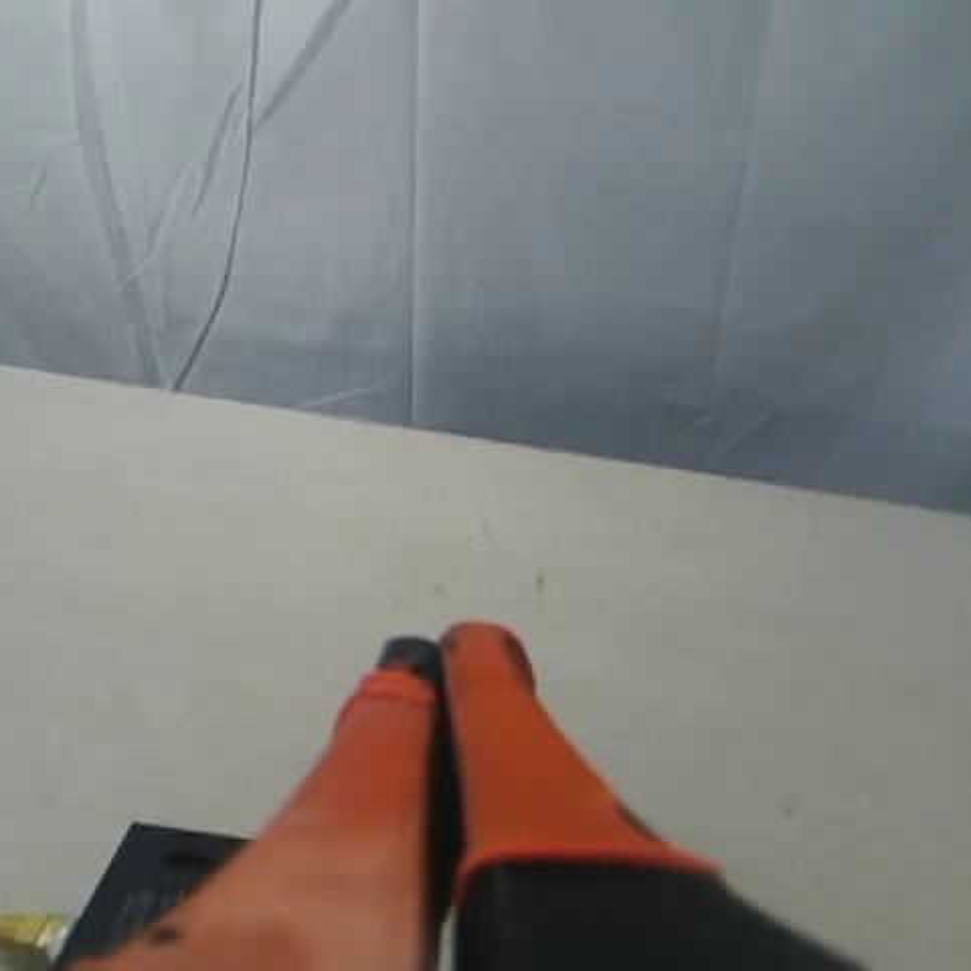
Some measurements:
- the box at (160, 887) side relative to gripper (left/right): left
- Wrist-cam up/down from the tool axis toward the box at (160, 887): down
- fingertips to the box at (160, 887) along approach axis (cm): 16.7
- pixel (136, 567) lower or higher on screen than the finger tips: higher
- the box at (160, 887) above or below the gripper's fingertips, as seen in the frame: below
